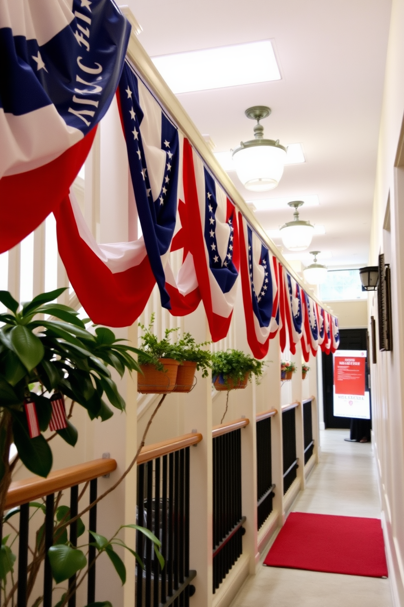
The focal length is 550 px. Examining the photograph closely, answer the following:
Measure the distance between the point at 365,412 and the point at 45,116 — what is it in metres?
11.0

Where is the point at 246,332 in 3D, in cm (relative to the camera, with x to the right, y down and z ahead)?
(31, 20, 385)

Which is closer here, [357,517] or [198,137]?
[198,137]

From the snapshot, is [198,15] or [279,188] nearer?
[198,15]

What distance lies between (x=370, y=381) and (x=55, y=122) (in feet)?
30.7

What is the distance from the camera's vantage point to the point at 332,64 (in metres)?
3.70

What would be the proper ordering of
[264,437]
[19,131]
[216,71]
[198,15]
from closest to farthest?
1. [19,131]
2. [198,15]
3. [216,71]
4. [264,437]

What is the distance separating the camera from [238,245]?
3.16 metres

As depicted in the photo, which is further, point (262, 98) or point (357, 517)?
point (357, 517)

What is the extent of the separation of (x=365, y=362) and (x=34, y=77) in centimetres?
1119

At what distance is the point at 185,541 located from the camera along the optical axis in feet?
9.14

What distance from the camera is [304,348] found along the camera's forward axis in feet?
22.4

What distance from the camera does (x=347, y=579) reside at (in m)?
3.98

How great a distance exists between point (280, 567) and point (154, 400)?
1.60m

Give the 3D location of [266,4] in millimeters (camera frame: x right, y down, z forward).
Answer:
(362, -1687, 3086)

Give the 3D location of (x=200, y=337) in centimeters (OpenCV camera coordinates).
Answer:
(-1, 19, 301)

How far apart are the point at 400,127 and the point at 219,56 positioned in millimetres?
1637

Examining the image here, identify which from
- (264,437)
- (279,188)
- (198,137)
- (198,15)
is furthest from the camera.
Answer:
(279,188)

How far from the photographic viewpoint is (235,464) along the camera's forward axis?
3.88 metres

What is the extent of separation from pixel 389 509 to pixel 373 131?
3109 mm

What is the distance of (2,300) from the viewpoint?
3.47 ft

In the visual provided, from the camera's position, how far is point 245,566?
12.8 ft

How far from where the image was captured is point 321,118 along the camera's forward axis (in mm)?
4492
